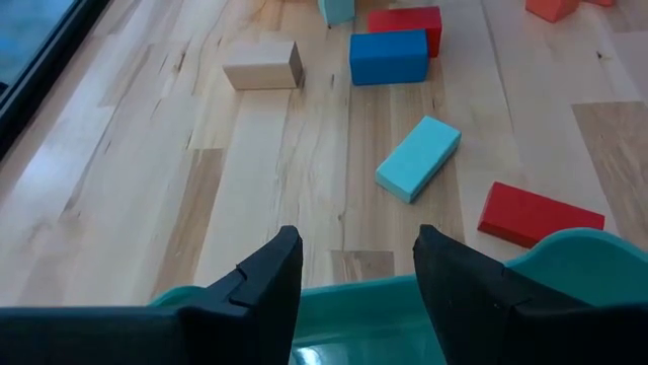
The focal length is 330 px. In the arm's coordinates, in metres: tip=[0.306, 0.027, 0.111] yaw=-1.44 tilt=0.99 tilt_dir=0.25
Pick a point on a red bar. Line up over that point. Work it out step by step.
Red bar: at (536, 215)
Going straight down, the gripper lands at: (369, 293)
Gap right in the image ≈ 0.097 m
Gap up in the image ≈ 0.048 m
Image right, in the arm's axes = (cos(yaw), sin(yaw)) = (cos(-1.44), sin(-1.44)) = (0.130, -0.991)
Image up, in the arm's axes = (-sin(yaw), cos(yaw)) = (0.991, 0.130)
Move = gap right × image right + gap up × image up = 0.097 × (0.130, -0.991) + 0.048 × (0.991, 0.130) = (0.060, -0.090) m
New position = tip + move = (0.306, 0.027) + (0.060, -0.090) = (0.366, -0.063) m
Distance to move = √(0.060² + (-0.090)²) = 0.108 m
Lined up before the move (within 0.02 m)? 0.108 ≥ 0.02, so no
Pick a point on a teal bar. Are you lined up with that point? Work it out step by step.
Teal bar: at (417, 157)
Going straight down, the gripper lands at: (369, 293)
Gap right in the image ≈ 0.038 m
Gap up in the image ≈ 0.095 m
Image right, in the arm's axes = (cos(yaw), sin(yaw)) = (cos(-1.44), sin(-1.44)) = (0.130, -0.991)
Image up, in the arm's axes = (-sin(yaw), cos(yaw)) = (0.991, 0.130)
Move = gap right × image right + gap up × image up = 0.038 × (0.130, -0.991) + 0.095 × (0.991, 0.130) = (0.099, -0.025) m
New position = tip + move = (0.306, 0.027) + (0.099, -0.025) = (0.405, 0.002) m
Distance to move = √(0.099² + (-0.025)²) = 0.102 m
Lined up (within 0.02 m)? 0.102 ≥ 0.02, so no
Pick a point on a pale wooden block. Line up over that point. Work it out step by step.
Pale wooden block: at (262, 66)
Going straight down, the gripper lands at: (369, 293)
Gap right in the image ≈ -0.074 m
Gap up in the image ≈ 0.192 m
Image right, in the arm's axes = (cos(yaw), sin(yaw)) = (cos(-1.44), sin(-1.44)) = (0.130, -0.991)
Image up, in the arm's axes = (-sin(yaw), cos(yaw)) = (0.991, 0.130)
Move = gap right × image right + gap up × image up = -0.074 × (0.130, -0.991) + 0.192 × (0.991, 0.130) = (0.181, 0.098) m
New position = tip + move = (0.306, 0.027) + (0.181, 0.098) = (0.487, 0.125) m
Distance to move = √(0.181² + 0.098²) = 0.206 m
Lined up before the move (within 0.02 m)? 0.206 ≥ 0.02, so no
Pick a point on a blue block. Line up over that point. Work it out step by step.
Blue block: at (390, 56)
Going straight down, the gripper lands at: (369, 293)
Gap right in the image ≈ 0.030 m
Gap up in the image ≈ 0.181 m
Image right, in the arm's axes = (cos(yaw), sin(yaw)) = (cos(-1.44), sin(-1.44)) = (0.130, -0.991)
Image up, in the arm's axes = (-sin(yaw), cos(yaw)) = (0.991, 0.130)
Move = gap right × image right + gap up × image up = 0.030 × (0.130, -0.991) + 0.181 × (0.991, 0.130) = (0.183, -0.006) m
New position = tip + move = (0.306, 0.027) + (0.183, -0.006) = (0.489, 0.021) m
Distance to move = √(0.183² + (-0.006)²) = 0.183 m
Lined up before the move (within 0.02 m)? 0.183 ≥ 0.02, so no
